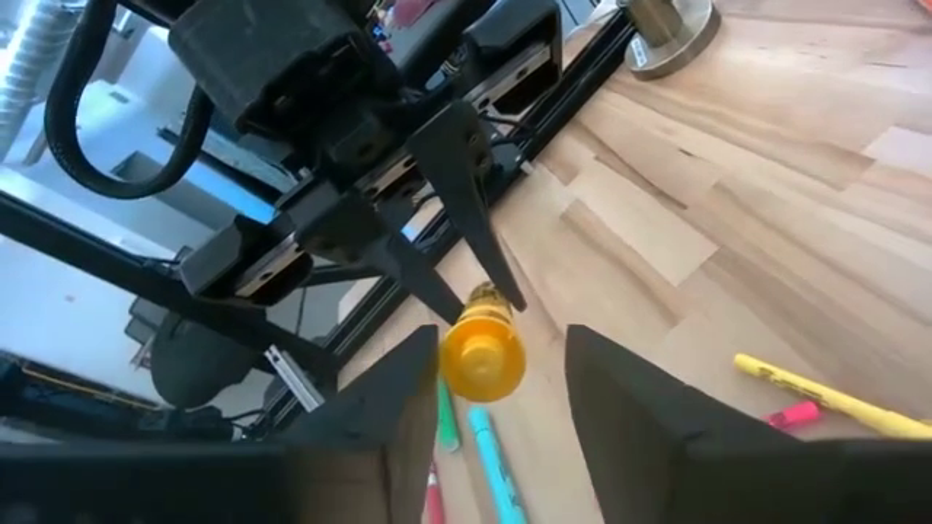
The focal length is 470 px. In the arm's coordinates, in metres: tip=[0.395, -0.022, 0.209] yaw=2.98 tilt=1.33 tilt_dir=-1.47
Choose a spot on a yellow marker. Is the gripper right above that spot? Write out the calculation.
Yellow marker: at (897, 427)
Spot straight below the gripper: (507, 345)
Error right in the image ≈ 0.049 m
Error up in the image ≈ 0.045 m, after correcting for the viewing angle (in raw pixels, the point is below the landing spot)
Image right, in the arm's axes = (cos(yaw), sin(yaw)) = (cos(2.98), sin(2.98)) = (-0.987, 0.161)
Image up, in the arm's axes = (-sin(yaw), cos(yaw)) = (-0.161, -0.987)
Move = error right × image right + error up × image up = 0.049 × (-0.987, 0.161) + 0.045 × (-0.161, -0.987) = (-0.056, -0.037) m
Goal = tip + move = (0.395, -0.022) + (-0.056, -0.037) = (0.339, -0.059) m
Length of the move = √((-0.056)² + (-0.037)²) = 0.067 m
Lined up (within 0.02 m)? 0.067 ≥ 0.02, so no
